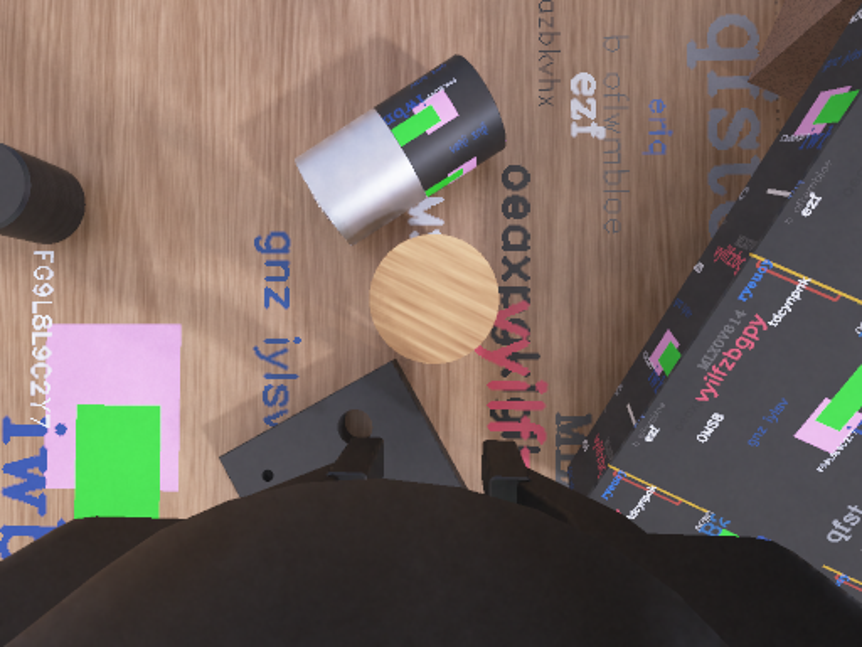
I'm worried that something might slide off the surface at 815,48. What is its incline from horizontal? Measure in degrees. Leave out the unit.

90

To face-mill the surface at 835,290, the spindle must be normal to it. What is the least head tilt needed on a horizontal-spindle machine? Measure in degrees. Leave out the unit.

68

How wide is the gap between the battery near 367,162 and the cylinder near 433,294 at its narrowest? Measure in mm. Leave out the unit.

12

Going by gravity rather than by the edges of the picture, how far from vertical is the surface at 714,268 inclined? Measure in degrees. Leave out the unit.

0

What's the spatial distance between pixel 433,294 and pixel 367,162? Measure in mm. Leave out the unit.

44

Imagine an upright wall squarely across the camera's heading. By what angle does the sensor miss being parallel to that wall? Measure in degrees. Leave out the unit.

87

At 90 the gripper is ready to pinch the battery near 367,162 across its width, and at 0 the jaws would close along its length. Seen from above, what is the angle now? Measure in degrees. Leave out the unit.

33

